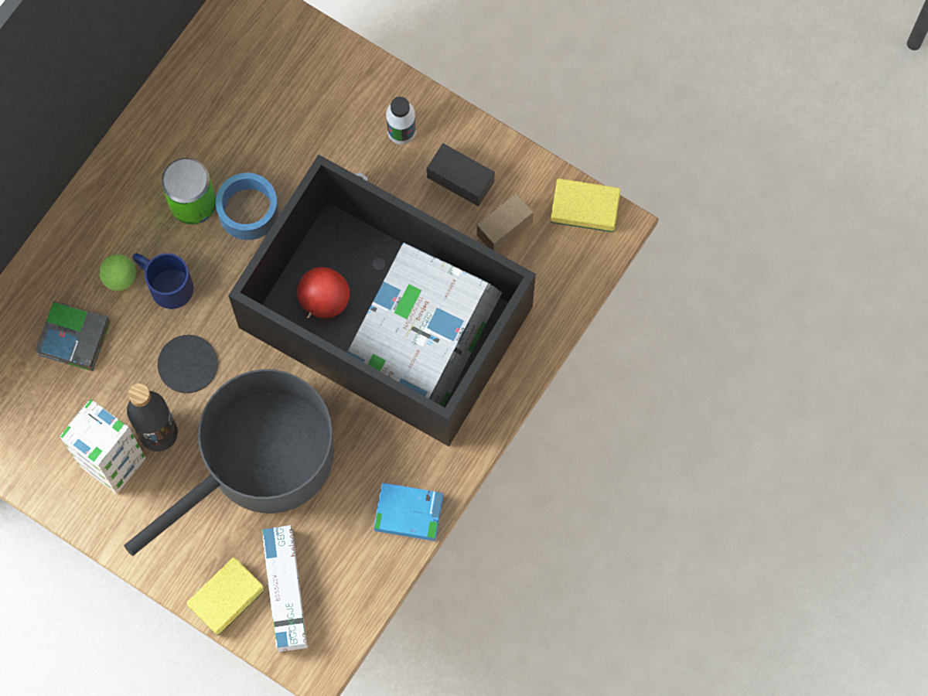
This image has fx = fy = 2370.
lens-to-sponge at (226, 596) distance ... 12ft
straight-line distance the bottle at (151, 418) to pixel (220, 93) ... 2ft
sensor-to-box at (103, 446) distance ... 11ft
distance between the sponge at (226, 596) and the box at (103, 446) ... 1ft
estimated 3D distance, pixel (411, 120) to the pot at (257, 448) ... 2ft
